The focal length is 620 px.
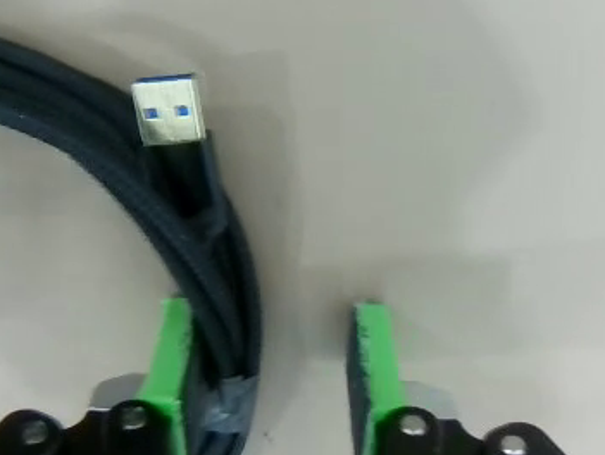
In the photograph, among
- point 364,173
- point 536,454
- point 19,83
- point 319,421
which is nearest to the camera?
point 536,454

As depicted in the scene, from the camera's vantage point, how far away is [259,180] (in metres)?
0.139

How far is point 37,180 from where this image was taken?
0.135 meters

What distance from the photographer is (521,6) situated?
0.123 metres

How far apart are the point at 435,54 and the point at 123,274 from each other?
0.089 m

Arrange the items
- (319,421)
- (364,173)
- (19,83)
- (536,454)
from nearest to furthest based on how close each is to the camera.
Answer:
(536,454) < (19,83) < (364,173) < (319,421)

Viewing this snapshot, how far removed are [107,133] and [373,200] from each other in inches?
2.39

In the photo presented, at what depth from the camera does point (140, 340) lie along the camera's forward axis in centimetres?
15.8

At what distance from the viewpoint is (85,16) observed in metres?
0.119

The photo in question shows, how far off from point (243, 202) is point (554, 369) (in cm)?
10.4

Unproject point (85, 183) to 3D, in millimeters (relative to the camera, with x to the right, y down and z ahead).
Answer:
(-49, -9, 137)

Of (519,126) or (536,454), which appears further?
(519,126)

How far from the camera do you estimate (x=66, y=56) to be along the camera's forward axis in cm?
12.3

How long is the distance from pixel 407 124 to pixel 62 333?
102mm

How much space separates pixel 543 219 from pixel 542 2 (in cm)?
5.4

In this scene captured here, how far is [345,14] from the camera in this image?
0.402 ft

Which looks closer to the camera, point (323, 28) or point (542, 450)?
point (542, 450)

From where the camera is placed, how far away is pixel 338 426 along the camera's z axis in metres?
0.177

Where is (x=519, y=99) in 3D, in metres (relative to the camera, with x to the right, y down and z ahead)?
(0.049, -0.028, 0.133)

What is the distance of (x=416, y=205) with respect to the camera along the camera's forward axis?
144 millimetres

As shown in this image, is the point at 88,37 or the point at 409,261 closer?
the point at 88,37

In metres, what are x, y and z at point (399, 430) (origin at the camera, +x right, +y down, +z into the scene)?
(0.016, 0.034, 0.100)
